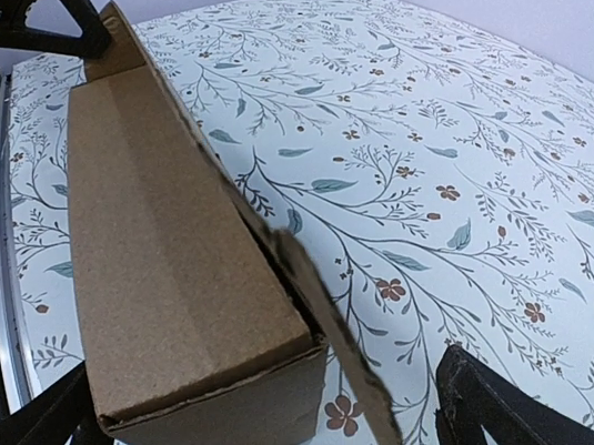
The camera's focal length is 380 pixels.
Operator: Please say whether the cardboard at pixel <208, 315> lies to the right of the robot's hand. Answer yes or no.
Robot: No
Operator: To grab the floral cloth at pixel <440, 163>, do I steer left or right?
Robot: Right
Operator: Say whether I should move up or down, in my camera's view, to point at the cardboard at pixel <208, 315>.
Robot: Up
Operator: Let me know the depth of the cardboard at pixel <208, 315>.
Robot: About 76mm
